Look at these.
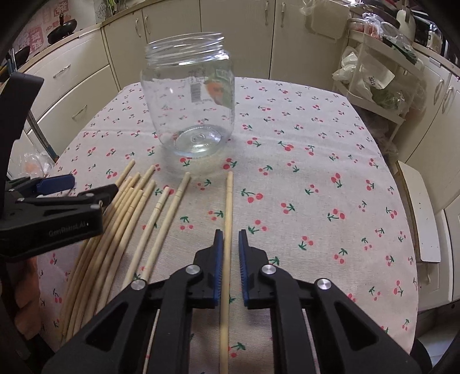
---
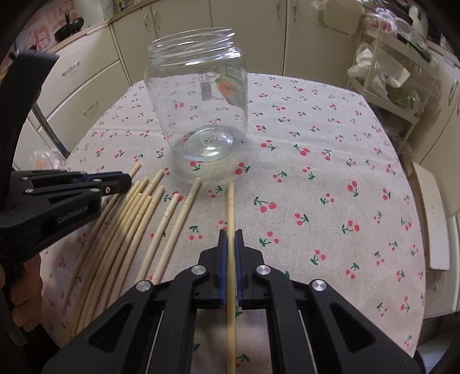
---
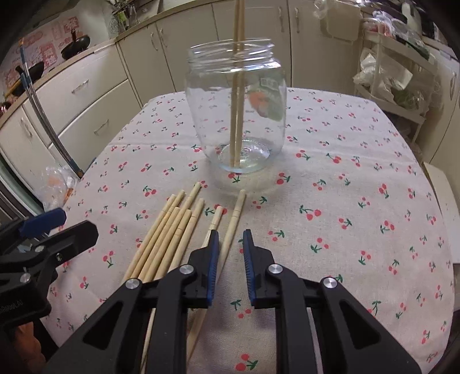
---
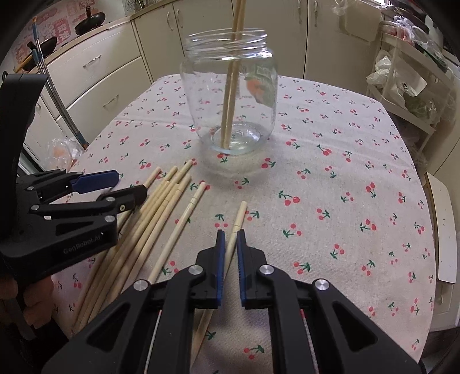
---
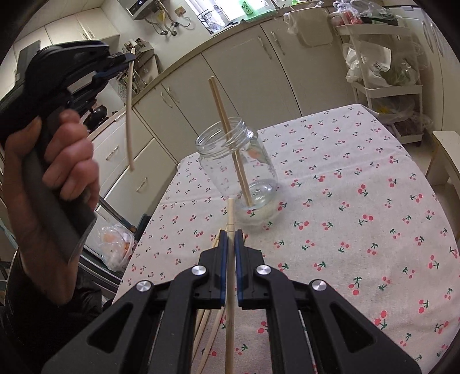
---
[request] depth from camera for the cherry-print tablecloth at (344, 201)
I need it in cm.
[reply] 18.5cm.
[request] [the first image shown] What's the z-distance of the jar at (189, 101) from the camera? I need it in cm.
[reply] 12.4cm.
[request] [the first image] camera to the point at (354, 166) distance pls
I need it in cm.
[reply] 17.2cm.
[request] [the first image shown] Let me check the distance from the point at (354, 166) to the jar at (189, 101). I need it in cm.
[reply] 18.9cm.
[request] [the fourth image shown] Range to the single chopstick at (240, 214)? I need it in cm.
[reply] 14.1cm.
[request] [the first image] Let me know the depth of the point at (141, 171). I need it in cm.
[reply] 17.1cm.
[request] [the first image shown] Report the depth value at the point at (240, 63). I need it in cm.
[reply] 76.5cm.
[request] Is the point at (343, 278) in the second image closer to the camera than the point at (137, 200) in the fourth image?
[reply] Yep.
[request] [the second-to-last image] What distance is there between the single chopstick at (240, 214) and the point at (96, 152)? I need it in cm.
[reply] 24.9cm.
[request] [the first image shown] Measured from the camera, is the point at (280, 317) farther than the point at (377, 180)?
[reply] Nope.
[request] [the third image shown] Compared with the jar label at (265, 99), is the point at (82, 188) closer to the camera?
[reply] Nope.
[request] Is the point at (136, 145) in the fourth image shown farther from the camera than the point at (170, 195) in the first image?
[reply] Yep.
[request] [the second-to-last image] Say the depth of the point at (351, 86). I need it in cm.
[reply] 61.8cm.
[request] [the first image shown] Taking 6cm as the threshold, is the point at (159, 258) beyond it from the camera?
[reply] Yep.
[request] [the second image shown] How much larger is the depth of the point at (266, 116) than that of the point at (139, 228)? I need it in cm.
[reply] 7.5cm.
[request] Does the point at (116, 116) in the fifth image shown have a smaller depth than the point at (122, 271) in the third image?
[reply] Nope.
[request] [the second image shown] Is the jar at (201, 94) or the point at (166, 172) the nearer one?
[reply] The jar at (201, 94).
